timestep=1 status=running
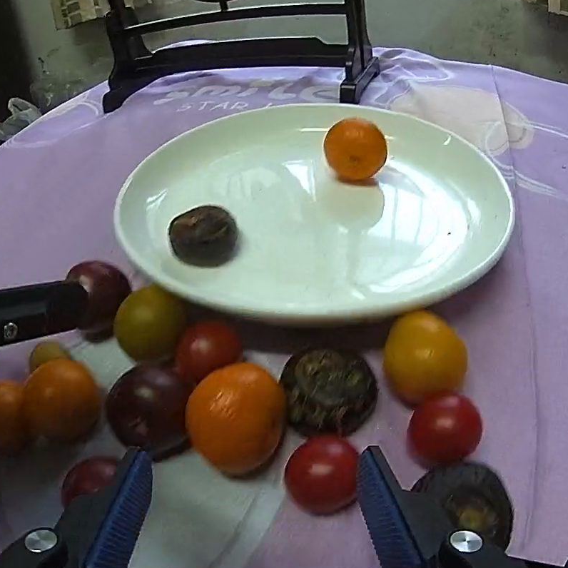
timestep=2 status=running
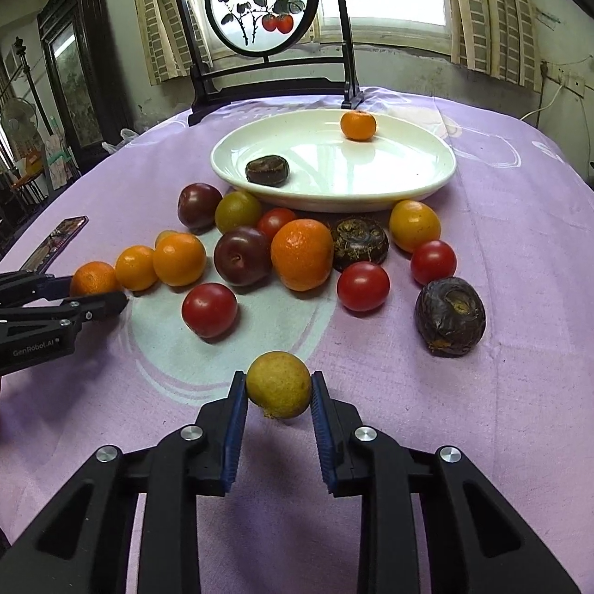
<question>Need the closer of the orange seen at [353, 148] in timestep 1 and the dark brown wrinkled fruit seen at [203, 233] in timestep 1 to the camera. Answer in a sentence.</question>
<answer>Between the dark brown wrinkled fruit seen at [203, 233] in timestep 1 and the orange seen at [353, 148] in timestep 1, the nearer to the camera turns out to be the dark brown wrinkled fruit.</answer>
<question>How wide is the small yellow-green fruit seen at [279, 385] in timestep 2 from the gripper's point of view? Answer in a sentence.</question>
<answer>Edge to edge, the small yellow-green fruit seen at [279, 385] in timestep 2 spans 1.0 in.</answer>
